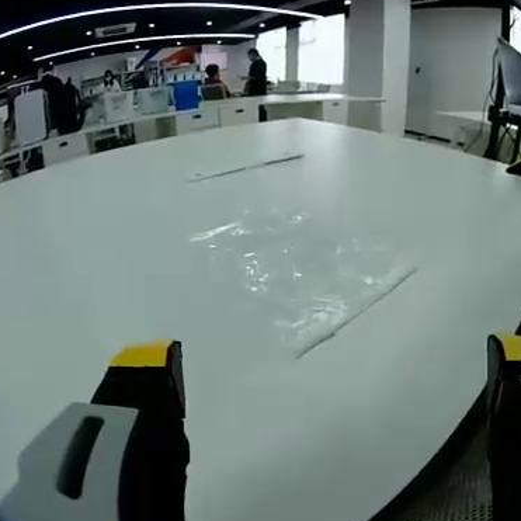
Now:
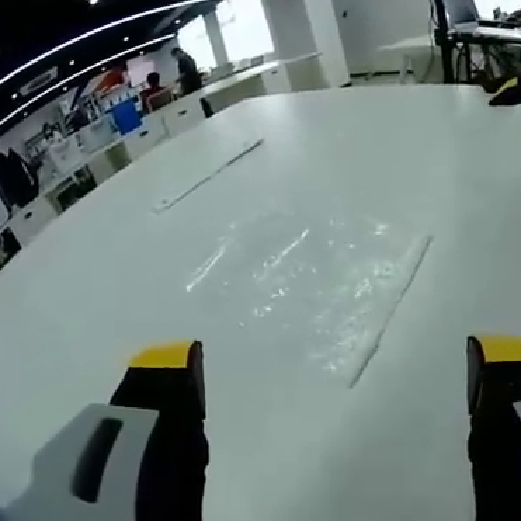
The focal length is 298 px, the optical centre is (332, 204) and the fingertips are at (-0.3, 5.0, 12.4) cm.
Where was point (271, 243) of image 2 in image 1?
[277, 234]
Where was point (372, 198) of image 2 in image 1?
[379, 225]
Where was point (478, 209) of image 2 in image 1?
[467, 260]
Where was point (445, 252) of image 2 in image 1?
[425, 283]
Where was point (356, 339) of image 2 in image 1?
[318, 324]
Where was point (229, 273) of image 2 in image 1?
[230, 244]
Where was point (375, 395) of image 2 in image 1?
[319, 370]
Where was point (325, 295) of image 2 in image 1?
[306, 284]
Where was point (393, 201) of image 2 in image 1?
[397, 233]
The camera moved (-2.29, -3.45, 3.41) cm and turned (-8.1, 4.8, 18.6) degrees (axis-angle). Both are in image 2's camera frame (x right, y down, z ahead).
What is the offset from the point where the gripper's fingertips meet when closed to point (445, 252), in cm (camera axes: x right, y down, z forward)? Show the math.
Same point in image 1: (425, 283)
Lens distortion: small
Without the rotation = (425, 283) rotated by (8.1, -4.8, -18.6) degrees = (410, 211)
Shift in y = 211 - 252 = -41 px
Pixels from centre = 211 - 204 = 7 px
Depth = (focal length * move down - pixels from centre * move ahead) / shift = (298 * (-3.45) - 7 * 3.41) / (-41) = (-1028.1 - 23.87) / (-41) = -1051.97 / (-41) = 25.7 cm
Right of the camera ≈ 10.3 cm
Down from the camera ≈ 4.4 cm
Offset = (right, down, depth) - fingertips = (10.3, 4.4, 25.7) - (-0.3, 5.0, 12.4) = (10.6, -0.6, 13.3) cm
Is that point where the fingertips would close? no
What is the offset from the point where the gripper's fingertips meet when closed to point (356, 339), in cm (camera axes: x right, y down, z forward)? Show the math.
Same point in image 1: (318, 324)
Lens distortion: large, but it has little effect on this depth
Without the rotation = (318, 324) rotated by (8.1, -4.8, -18.6) degrees = (325, 280)
Shift in y = 280 - 339 = -59 px
Pixels from centre = 280 - 204 = 76 px
Depth = (focal length * move down - pixels from centre * move ahead) / shift = (298 * (-3.45) - 76 * 3.41) / (-59) = (-1028.1 - 259.16) / (-59) = -1287.26 / (-59) = 21.8 cm
Right of the camera ≈ 1.9 cm
Down from the camera ≈ 10.8 cm
Offset = (right, down, depth) - fingertips = (1.9, 10.8, 21.8) - (-0.3, 5.0, 12.4) = (2.2, 5.8, 9.4) cm
Is that point where the fingertips would close? no
